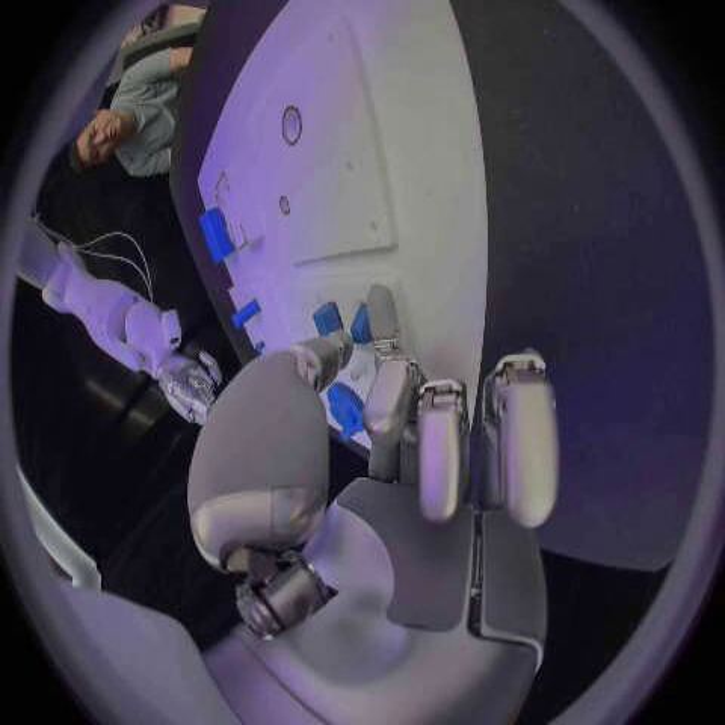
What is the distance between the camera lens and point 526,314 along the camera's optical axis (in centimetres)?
8.9

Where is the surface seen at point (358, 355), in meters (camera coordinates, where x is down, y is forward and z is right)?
(-0.006, 0.186, -0.005)

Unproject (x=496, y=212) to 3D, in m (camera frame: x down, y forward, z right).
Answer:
(-0.057, 0.075, 0.062)

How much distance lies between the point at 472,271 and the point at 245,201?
8.65 inches

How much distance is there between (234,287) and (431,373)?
34.1cm

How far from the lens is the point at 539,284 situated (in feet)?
0.253

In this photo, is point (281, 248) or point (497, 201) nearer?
point (497, 201)

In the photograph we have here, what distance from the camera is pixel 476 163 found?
6.8 cm

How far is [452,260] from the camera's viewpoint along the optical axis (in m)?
0.100

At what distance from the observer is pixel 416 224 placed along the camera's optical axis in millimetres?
100

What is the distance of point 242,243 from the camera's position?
0.186 meters

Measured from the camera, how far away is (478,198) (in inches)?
3.00

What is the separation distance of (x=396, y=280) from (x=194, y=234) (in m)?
0.593

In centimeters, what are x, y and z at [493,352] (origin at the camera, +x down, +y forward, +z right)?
(-0.5, 11.3, 8.0)

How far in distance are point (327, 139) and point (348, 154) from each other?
1.8 cm

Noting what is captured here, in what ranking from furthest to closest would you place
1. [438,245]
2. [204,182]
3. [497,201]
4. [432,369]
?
1. [204,182]
2. [432,369]
3. [438,245]
4. [497,201]

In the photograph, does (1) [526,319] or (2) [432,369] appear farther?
(2) [432,369]

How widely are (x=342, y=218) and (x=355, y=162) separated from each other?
0.030m

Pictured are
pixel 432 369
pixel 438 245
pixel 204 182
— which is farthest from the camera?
pixel 204 182

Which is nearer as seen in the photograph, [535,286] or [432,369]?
[535,286]

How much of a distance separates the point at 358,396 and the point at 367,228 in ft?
0.482

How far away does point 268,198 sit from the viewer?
0.147 meters

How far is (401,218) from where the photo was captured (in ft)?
0.336
